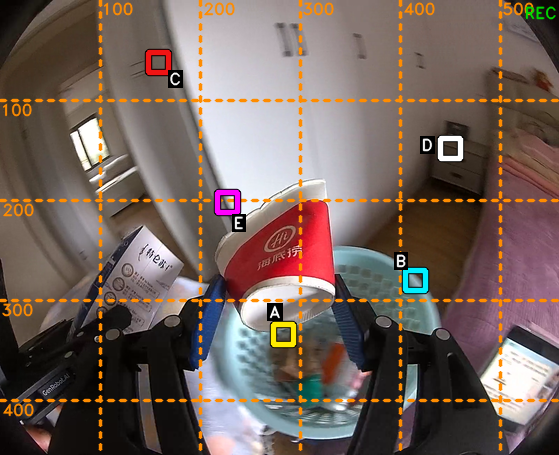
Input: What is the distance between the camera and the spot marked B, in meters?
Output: 0.235 meters.
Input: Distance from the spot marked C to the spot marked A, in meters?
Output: 0.765 meters.
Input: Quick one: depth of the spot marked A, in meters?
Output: 0.358 meters.
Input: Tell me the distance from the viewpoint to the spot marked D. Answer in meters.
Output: 1.213 meters.
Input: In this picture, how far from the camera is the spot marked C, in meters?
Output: 0.414 meters.
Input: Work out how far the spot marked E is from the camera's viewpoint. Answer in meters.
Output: 0.565 meters.
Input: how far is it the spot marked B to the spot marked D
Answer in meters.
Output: 1.671 meters.
